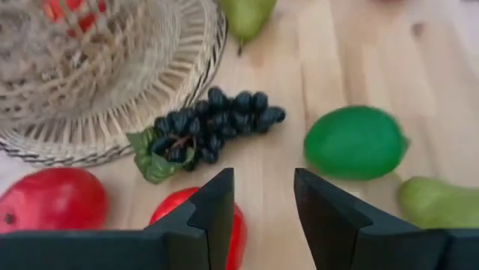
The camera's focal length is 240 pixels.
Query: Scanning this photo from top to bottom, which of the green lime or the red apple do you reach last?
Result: The red apple
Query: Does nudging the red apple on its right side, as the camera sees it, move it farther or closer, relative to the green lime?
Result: Farther
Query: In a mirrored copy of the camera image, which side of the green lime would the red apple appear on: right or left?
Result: Right
